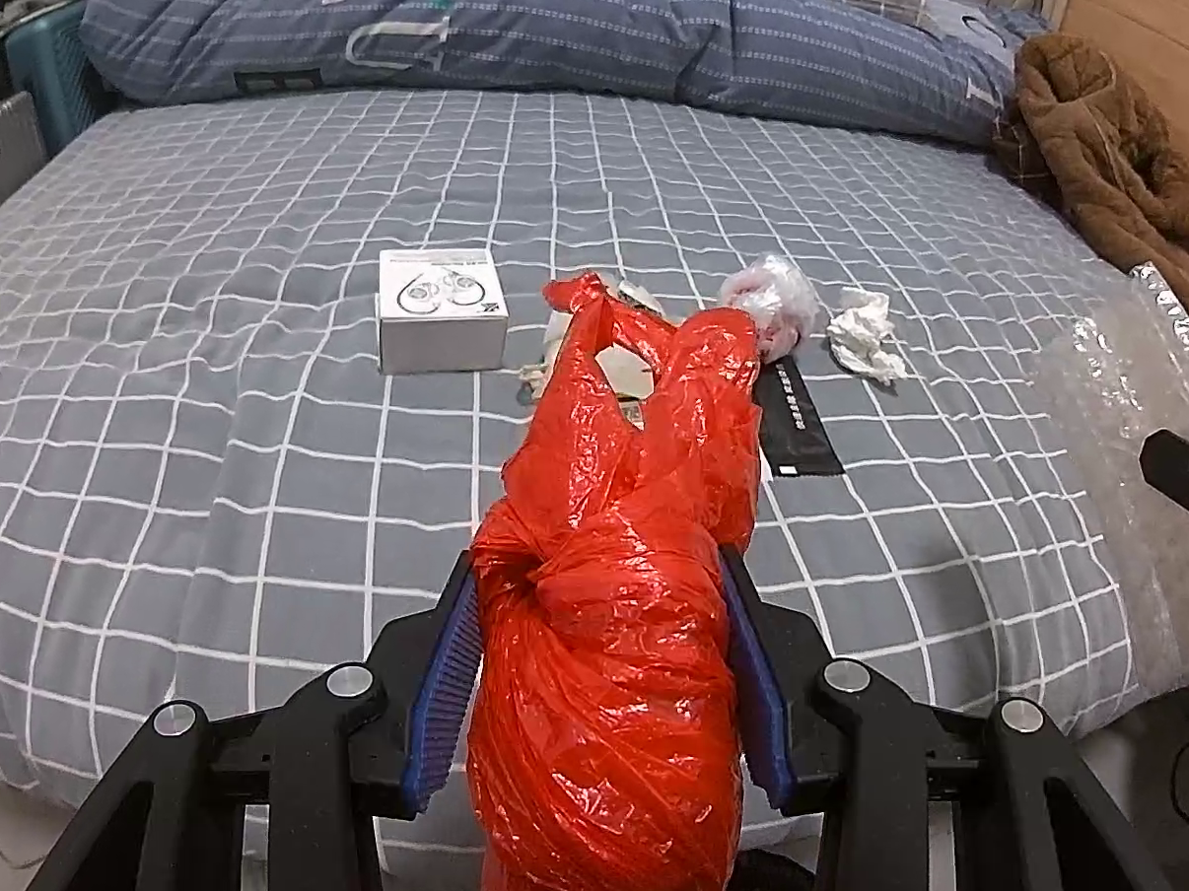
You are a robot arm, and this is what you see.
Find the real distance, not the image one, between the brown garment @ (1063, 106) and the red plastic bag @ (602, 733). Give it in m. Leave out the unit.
1.114
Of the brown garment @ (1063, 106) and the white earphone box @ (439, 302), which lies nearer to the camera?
white earphone box
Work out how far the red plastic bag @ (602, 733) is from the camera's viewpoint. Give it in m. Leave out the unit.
0.079
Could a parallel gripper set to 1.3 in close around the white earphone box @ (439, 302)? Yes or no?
no
